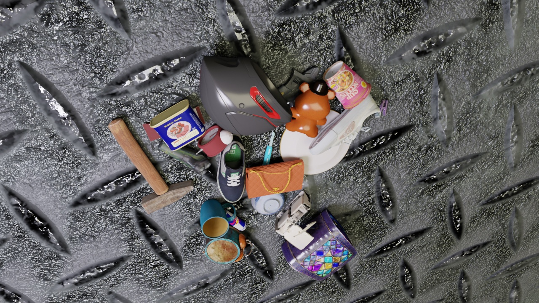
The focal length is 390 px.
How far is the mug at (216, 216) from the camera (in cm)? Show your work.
Edges: (213, 198), (213, 239)
True size parallel to the image plane ≈ 12.4 cm
Size in pixels = 239 − 198 = 41 px
Distance = focal length × true size ÷ size in pixels = 390 × 12.4 ÷ 41 = 118.0 cm
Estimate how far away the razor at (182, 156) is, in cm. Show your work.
Edges: (162, 141), (207, 169)
True size parallel to the image plane ≈ 14.9 cm
Size in pixels = √((207 − 162)² + (169 − 141)²) = 53 px
Distance = focal length × true size ÷ size in pixels = 390 × 14.9 ÷ 53 = 109.6 cm
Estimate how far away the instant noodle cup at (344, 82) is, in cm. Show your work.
Edges: (331, 66), (362, 101)
True size parallel to the image plane ≈ 13.0 cm
Size in pixels = √((362 − 331)² + (101 − 66)²) = 47 px
Distance = focal length × true size ÷ size in pixels = 390 × 13.0 ÷ 47 = 107.9 cm
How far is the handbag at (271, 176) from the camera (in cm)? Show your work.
Edges: (245, 184), (304, 174)
True size parallel to the image plane ≈ 18.0 cm
Size in pixels = √((304 − 245)² + (184 − 174)²) = 60 px
Distance = focal length × true size ÷ size in pixels = 390 × 18.0 ÷ 60 = 117.0 cm
